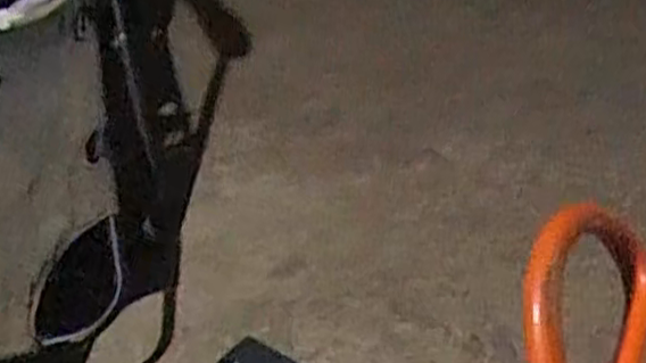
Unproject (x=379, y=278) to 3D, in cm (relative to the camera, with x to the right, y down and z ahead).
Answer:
(8.3, 14.3, 119.0)

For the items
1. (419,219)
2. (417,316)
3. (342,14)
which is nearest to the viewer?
(417,316)

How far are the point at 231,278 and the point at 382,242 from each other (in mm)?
231

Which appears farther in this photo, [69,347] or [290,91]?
[290,91]

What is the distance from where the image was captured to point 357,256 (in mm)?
1211

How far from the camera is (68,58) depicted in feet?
3.761

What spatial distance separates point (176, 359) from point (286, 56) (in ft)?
2.079

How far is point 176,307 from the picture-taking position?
117.2 centimetres

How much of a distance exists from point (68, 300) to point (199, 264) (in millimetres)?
256

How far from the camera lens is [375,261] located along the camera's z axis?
119.6 cm

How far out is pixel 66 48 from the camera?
1.151 metres

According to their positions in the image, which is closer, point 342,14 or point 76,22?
point 76,22

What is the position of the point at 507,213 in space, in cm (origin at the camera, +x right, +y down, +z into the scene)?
(30.4, 5.2, 131.3)

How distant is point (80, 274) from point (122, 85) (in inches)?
11.33

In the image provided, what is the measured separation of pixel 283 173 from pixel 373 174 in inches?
5.72

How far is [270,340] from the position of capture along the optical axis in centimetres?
110.0

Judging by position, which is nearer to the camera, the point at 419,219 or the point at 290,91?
the point at 419,219

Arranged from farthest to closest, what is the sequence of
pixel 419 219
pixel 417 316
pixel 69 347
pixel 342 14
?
pixel 342 14 > pixel 419 219 > pixel 417 316 > pixel 69 347

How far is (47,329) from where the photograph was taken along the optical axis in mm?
979

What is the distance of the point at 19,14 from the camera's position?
1.164m

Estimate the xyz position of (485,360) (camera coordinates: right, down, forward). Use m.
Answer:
(0.215, 0.237, 1.060)

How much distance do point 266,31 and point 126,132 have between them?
0.367 meters

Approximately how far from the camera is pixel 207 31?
57.38 inches
